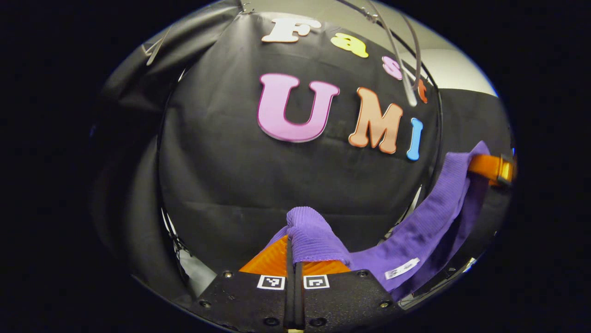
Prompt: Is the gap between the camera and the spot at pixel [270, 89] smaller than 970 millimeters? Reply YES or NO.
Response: YES

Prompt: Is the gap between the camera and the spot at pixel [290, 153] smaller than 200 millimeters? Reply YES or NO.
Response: NO

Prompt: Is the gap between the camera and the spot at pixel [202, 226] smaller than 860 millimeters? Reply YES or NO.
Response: YES

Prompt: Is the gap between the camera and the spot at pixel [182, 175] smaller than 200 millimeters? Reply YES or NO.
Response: NO

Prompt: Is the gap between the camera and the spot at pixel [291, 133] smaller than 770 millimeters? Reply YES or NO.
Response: YES

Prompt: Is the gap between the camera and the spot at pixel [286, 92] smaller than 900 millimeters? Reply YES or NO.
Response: YES

